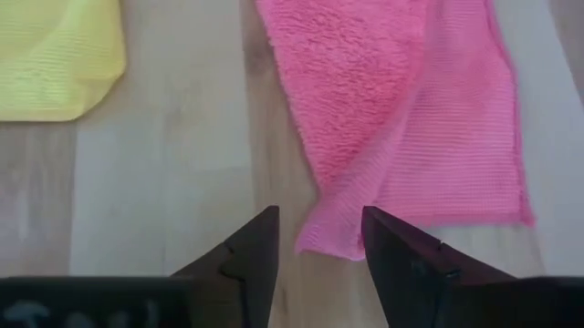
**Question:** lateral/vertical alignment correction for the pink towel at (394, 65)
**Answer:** Move 4.2 centimeters to the right and 5.1 centimeters up to align with the pink towel at (394, 65).

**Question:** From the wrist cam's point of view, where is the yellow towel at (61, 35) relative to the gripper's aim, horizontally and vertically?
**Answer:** The offset is 12.8 centimeters to the left and 6.5 centimeters up.

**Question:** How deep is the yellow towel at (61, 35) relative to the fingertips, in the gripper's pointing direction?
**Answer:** Estimated 6.6 centimeters.

